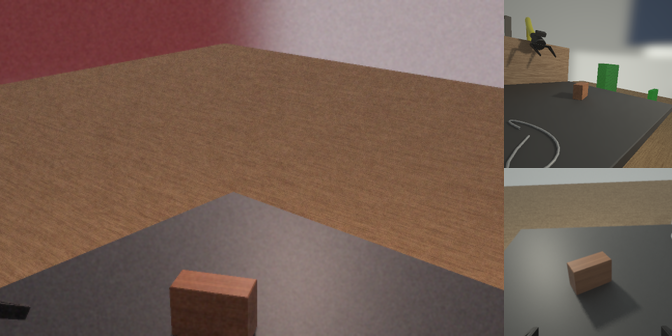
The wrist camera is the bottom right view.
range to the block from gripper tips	28.8 centimetres
